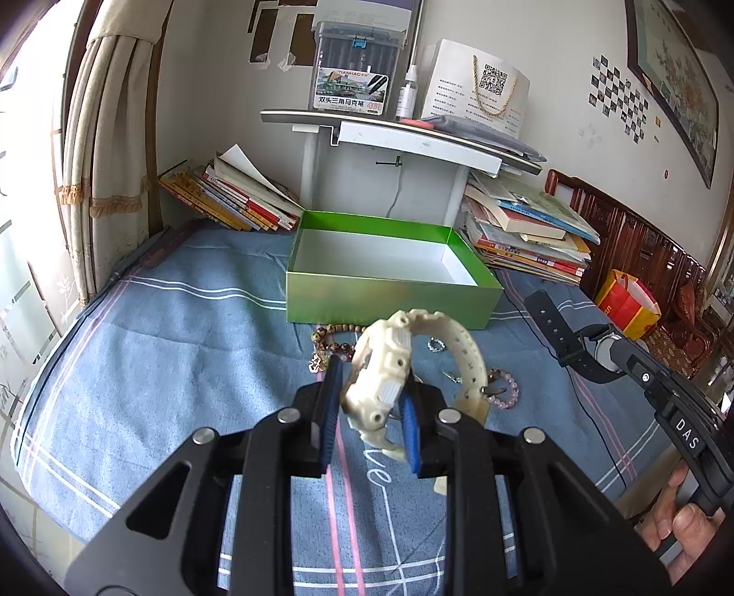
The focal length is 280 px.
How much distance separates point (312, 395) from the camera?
87 mm

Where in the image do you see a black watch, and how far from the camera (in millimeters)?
(564, 339), 130 millimeters

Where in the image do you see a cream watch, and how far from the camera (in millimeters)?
(381, 381), 91 millimeters

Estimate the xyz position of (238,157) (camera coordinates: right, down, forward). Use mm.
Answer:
(-221, -231, 414)

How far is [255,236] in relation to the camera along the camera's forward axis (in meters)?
0.491

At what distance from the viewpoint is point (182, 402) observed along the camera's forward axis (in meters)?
0.215

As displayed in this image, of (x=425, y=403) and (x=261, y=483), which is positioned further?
(x=425, y=403)

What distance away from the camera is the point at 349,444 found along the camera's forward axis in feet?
0.726

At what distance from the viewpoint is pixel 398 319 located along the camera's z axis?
108 millimetres

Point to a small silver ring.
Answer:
(436, 344)

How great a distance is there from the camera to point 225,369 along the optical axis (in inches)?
10.30

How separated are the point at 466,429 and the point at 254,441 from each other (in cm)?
5.6

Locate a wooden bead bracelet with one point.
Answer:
[330,330]

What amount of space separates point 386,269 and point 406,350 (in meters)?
0.387

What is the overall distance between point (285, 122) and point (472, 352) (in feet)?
1.236

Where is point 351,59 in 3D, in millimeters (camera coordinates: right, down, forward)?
(-27, -401, 366)

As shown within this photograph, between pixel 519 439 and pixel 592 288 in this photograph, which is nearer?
pixel 519 439

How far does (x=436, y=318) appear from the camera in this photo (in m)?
0.118

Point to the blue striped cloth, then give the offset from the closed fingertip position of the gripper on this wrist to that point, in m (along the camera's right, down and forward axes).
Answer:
(184, 349), offset (-0.206, 0.031, 0.136)

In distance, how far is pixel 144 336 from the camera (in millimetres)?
263

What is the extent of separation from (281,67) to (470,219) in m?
0.555

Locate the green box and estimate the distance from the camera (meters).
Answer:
[390, 298], 0.331 meters

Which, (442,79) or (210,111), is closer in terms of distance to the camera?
(442,79)
